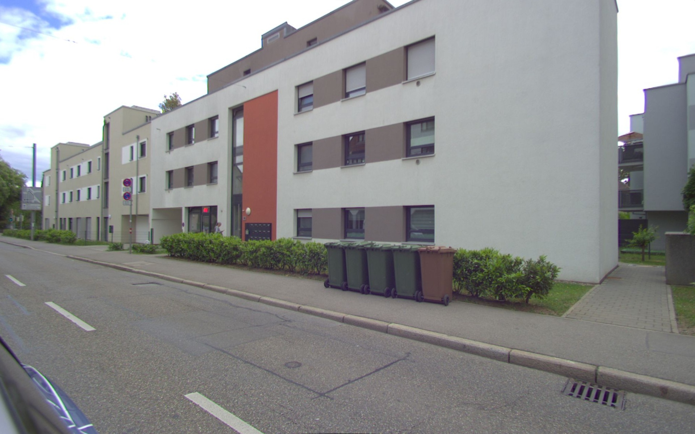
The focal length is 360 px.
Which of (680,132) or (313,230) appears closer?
(313,230)

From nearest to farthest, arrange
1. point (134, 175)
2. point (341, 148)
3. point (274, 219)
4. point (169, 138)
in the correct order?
point (341, 148)
point (274, 219)
point (169, 138)
point (134, 175)

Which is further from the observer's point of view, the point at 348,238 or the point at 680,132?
the point at 680,132

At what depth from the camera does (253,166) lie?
19593 millimetres

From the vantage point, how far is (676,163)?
2040 cm

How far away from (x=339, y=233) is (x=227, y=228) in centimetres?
891

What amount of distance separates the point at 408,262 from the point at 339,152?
30.1ft

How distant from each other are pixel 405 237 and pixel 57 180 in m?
56.6

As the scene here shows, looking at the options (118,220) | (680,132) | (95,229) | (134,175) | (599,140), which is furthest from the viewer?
(95,229)

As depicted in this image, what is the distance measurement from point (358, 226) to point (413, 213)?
11.7 ft

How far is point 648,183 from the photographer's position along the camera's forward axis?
21.2m

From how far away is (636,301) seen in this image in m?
7.40

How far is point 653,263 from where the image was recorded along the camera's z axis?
1476 cm

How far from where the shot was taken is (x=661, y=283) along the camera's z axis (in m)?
9.53

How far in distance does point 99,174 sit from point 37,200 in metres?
5.65

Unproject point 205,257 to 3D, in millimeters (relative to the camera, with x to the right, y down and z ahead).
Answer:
(-5184, 1546, 13740)

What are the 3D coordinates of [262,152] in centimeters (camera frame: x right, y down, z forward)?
(-422, -325, 1906)

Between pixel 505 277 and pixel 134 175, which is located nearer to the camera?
pixel 505 277

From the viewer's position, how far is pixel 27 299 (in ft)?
25.0

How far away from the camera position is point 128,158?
1274 inches

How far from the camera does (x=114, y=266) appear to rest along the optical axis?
13.9 meters

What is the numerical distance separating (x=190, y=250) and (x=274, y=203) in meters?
5.05

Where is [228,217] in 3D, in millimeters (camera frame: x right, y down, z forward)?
(-6718, 74, 21284)
